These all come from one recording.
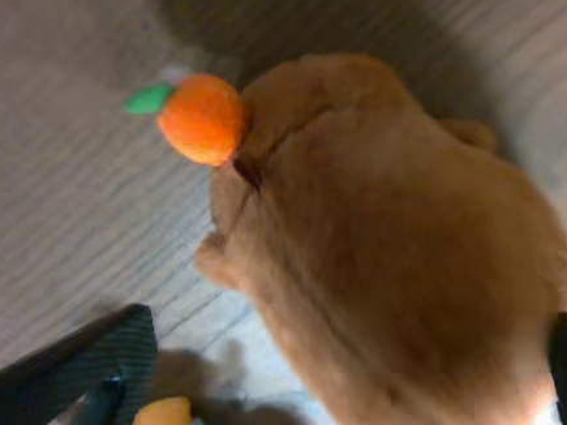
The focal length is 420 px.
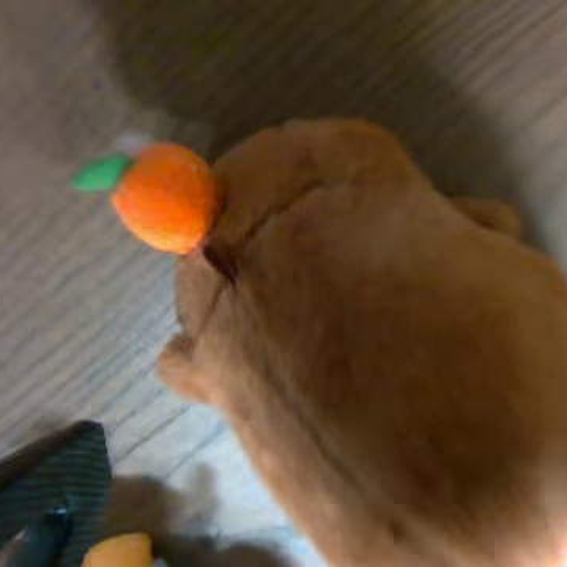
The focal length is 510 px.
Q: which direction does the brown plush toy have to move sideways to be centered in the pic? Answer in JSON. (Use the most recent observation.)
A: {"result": "left"}
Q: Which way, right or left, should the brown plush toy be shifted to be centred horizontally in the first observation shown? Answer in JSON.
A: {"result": "left"}
